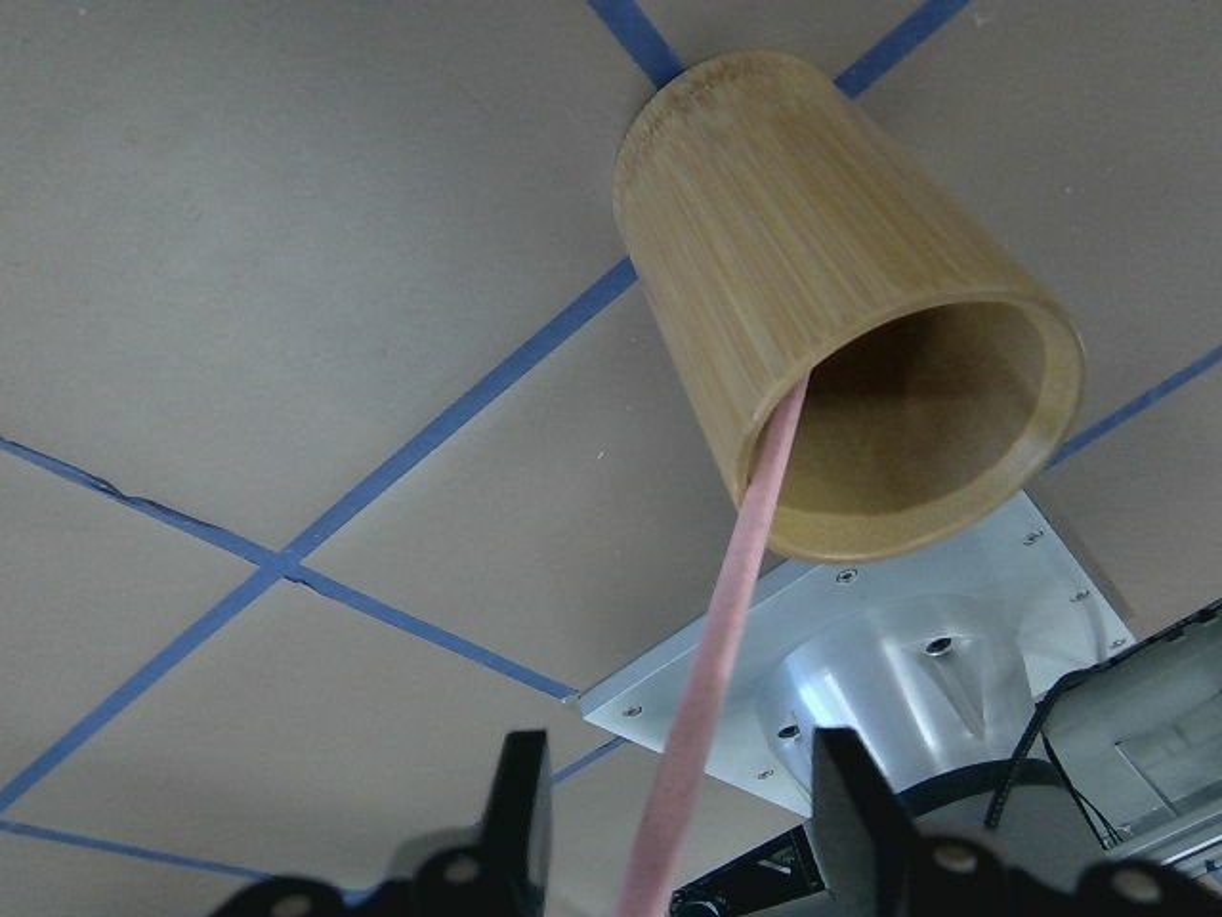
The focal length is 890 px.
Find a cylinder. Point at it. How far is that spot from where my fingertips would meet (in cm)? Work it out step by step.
Where the fingertips would meet: at (680, 778), depth ≈ 16.0 cm
Cylinder: at (795, 247), depth ≈ 19.1 cm
Ahead = object depth - fingertip depth = 19.1 - 16.0 = 3.1 cm
Right of the fingertips ≈ 2.7 cm
Down from the fingertips ≈ -10.3 cm
Distance = √(ahead² + right² + down²) = √(3.1² + 2.7² + (-10.3)²) = 11.1 cm
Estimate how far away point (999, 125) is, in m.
0.294
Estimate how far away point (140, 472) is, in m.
0.315
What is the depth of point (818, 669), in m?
0.466
